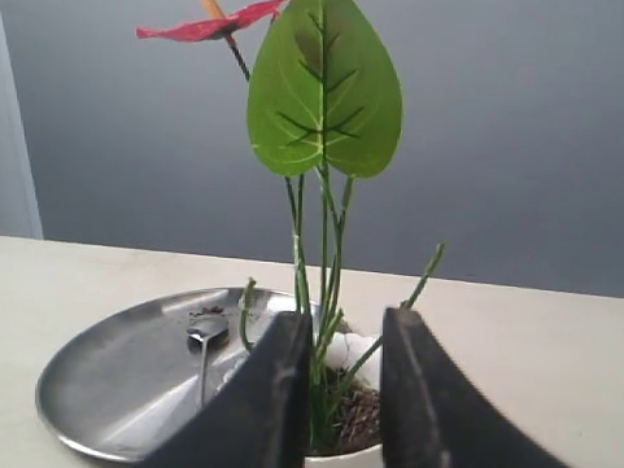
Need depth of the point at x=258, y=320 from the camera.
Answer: It's roughly 59.8 centimetres from the lens.
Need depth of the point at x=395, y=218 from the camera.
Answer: It's roughly 97.0 centimetres from the lens.
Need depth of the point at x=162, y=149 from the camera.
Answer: It's roughly 109.2 centimetres from the lens.
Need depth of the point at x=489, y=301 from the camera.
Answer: It's roughly 64.0 centimetres from the lens.
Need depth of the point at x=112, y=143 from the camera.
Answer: It's roughly 112.9 centimetres from the lens.
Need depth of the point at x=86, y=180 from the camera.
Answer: It's roughly 118.7 centimetres from the lens.
